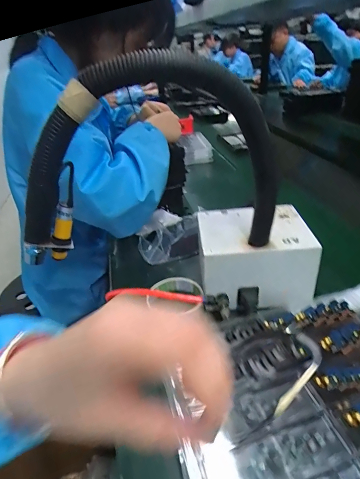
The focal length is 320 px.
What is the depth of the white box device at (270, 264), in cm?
48.4
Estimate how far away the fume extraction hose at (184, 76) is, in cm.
35.9
